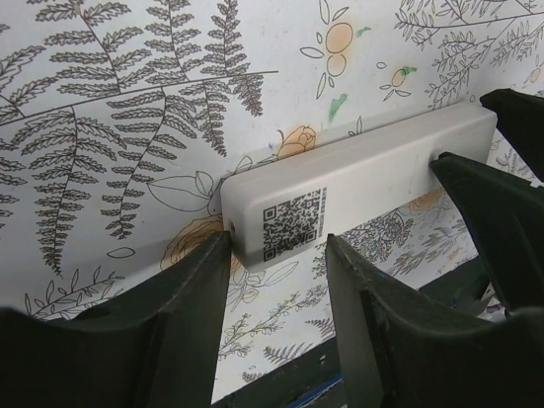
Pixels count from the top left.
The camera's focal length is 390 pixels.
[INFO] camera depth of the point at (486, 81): 20.9 centimetres
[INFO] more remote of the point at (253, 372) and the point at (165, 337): the point at (253, 372)
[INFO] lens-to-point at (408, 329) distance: 5.7 centimetres
